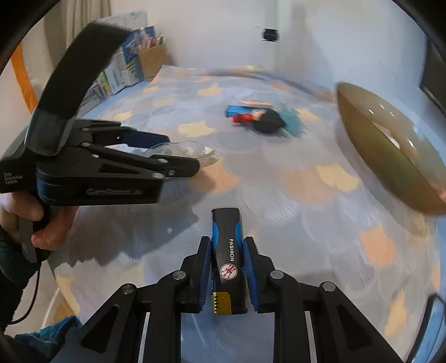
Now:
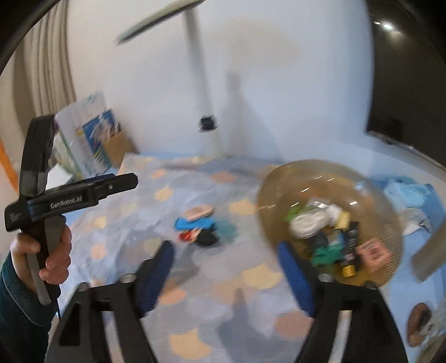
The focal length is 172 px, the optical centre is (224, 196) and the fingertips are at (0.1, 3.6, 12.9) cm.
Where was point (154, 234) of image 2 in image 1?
[195, 119]
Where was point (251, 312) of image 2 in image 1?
[333, 216]
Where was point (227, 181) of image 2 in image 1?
[286, 90]
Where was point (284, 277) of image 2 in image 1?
[362, 185]
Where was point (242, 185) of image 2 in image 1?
[302, 98]
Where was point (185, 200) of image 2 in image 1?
[237, 95]
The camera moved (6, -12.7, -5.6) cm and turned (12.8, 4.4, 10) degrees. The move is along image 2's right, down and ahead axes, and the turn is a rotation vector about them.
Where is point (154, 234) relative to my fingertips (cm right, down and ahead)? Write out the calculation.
Same point in image 1: (195, 119)
Lens distortion: too large to triangulate
Depth ≈ 31.4 cm
Right of the camera ≈ -13.9 cm
Down from the camera ≈ 7.4 cm
Offset = (right, down, depth) - fingertips = (-13.9, 7.4, 31.4) - (0.1, 3.6, 12.9) = (-14.0, 3.8, 18.5) cm
If I closed now, would that point be between the fingertips? no
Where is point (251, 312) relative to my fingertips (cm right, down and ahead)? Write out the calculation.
Same point in image 1: (333, 216)
Lens distortion: too large to triangulate
Depth ≈ 19.6 cm
Right of the camera ≈ 3.7 cm
Down from the camera ≈ 15.9 cm
Offset = (right, down, depth) - fingertips = (3.7, 15.9, 19.6) - (0.1, 3.6, 12.9) = (3.6, 12.3, 6.7) cm
If I closed now, would that point be between the fingertips? no
